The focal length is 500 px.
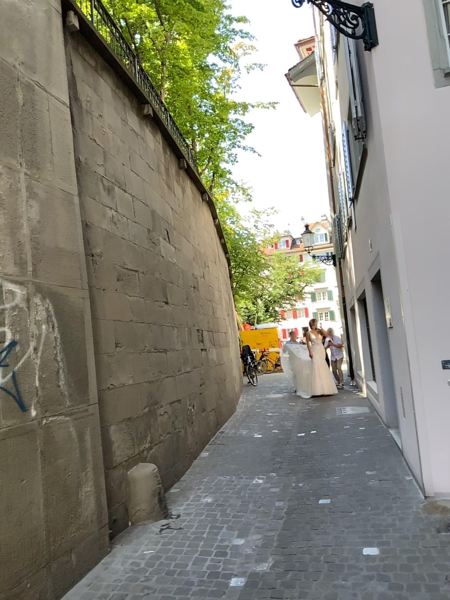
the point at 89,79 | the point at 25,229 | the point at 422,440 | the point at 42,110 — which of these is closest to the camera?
the point at 25,229

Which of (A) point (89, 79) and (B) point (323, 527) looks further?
(A) point (89, 79)

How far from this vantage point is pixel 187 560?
11.7 feet

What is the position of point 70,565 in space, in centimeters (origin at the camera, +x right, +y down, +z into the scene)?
(-103, 176, 331)

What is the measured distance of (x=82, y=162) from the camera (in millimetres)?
4426

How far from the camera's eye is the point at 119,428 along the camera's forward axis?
441cm

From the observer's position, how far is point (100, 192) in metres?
4.78

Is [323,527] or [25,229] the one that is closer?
[25,229]

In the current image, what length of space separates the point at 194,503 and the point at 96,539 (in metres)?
1.24

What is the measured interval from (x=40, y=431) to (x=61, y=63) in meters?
2.91

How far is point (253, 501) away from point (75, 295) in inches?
97.9

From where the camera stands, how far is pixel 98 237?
452cm

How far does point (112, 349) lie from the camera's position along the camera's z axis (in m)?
4.45

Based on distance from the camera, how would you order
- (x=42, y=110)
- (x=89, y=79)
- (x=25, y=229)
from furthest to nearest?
(x=89, y=79), (x=42, y=110), (x=25, y=229)

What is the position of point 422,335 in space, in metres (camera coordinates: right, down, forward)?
(1.61, 0.30, 4.11)

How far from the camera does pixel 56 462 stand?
329 cm

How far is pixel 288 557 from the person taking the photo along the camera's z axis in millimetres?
3469

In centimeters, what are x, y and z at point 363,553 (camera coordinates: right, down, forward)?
(93, 172, 338)

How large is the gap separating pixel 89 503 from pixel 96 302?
5.20ft

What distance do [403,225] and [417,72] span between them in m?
1.35

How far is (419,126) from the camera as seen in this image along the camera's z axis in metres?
4.41

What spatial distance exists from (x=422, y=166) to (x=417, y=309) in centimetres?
127
